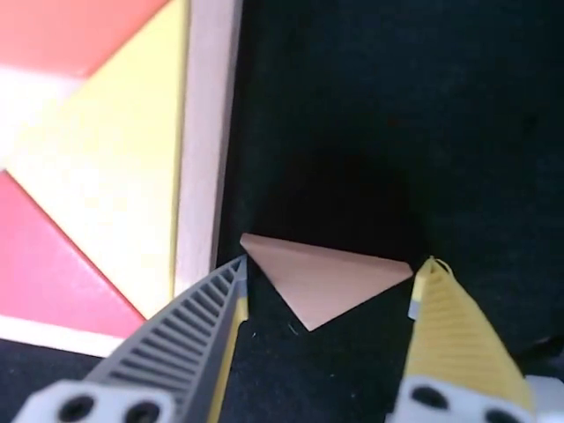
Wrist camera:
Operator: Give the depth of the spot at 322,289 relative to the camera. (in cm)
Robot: It's 12.2 cm away.
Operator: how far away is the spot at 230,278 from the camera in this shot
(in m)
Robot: Looks like 0.114 m.
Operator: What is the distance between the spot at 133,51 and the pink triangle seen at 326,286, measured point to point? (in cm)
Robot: 8.5 cm or so.
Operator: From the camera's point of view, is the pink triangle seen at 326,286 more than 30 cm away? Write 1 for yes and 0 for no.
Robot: 0
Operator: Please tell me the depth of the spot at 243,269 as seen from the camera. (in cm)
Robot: Maybe 11.7 cm.
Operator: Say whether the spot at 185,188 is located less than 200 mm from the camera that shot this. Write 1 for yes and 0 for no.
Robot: 1
